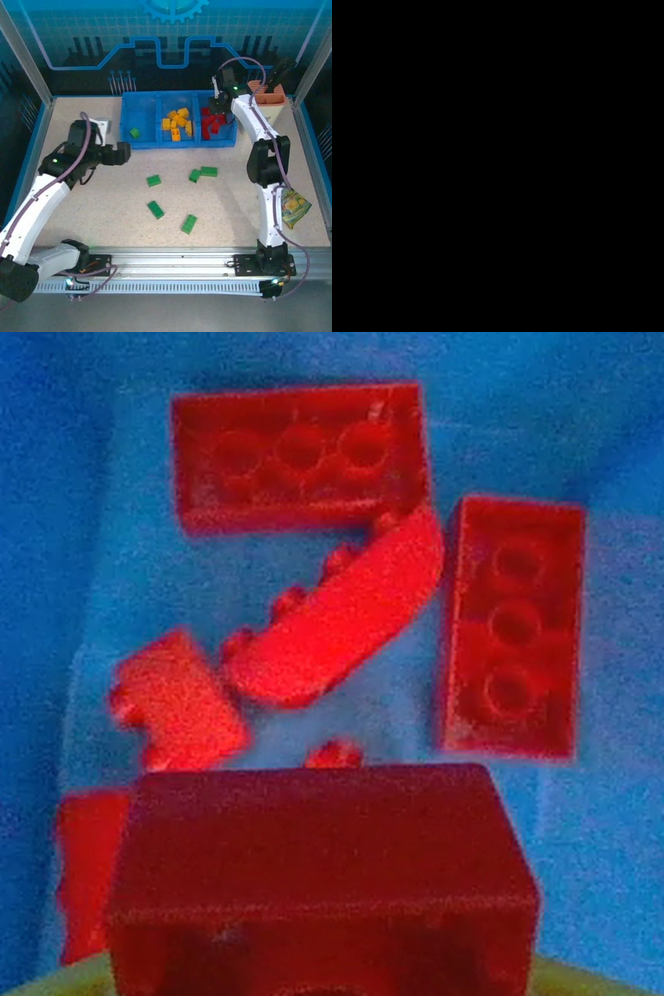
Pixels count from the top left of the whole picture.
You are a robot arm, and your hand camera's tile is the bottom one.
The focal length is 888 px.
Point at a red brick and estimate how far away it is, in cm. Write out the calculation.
Pixel: (321, 985)
Edges: (116, 984), (527, 984)
Size in the image = 527 - 116 = 411 px
Real size: about 2.9 cm
Distance = focal length * real size / size in the image = 888 * 2.9 / 411 = 6.3 cm
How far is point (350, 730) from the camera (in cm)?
23.2
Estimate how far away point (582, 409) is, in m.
0.221
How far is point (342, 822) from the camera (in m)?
0.067
